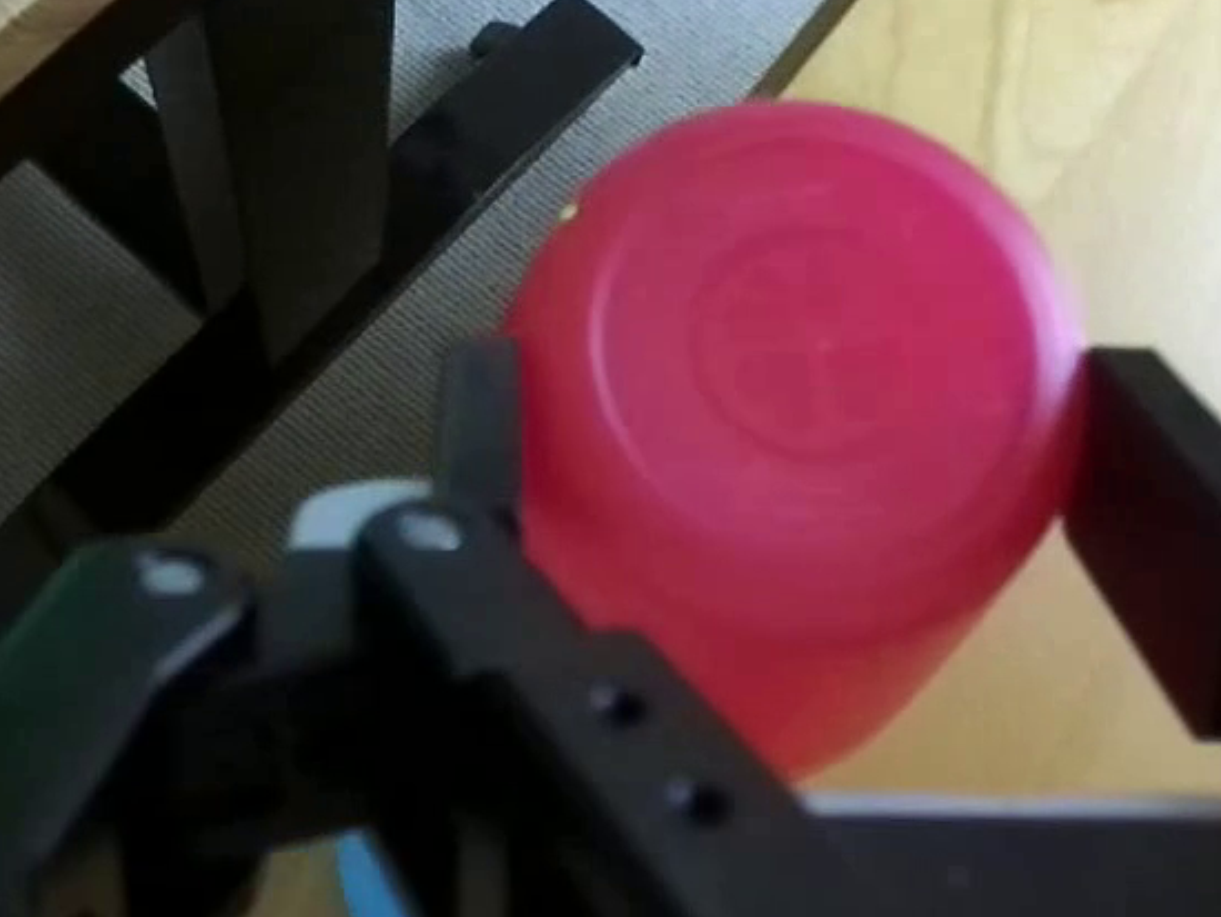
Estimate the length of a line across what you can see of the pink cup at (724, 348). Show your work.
Actual size ~ 5.5 cm
Edge pixels: (565, 221), (1010, 577)
Size in pixels = sqrt((1010 - 565)**2 + (577 - 221)**2) = 570 px
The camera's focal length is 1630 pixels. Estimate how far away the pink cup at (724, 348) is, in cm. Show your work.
Depth = focal length * actual size / size in pixels = 1630 * 5.5 / 570 = 15.7 cm
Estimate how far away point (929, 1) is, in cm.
41.4
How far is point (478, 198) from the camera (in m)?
1.09
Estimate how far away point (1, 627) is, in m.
0.98
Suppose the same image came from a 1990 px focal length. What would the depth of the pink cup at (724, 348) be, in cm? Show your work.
Depth = focal length * actual size / size in pixels = 1990 * 5.5 / 570 = 19.2 cm
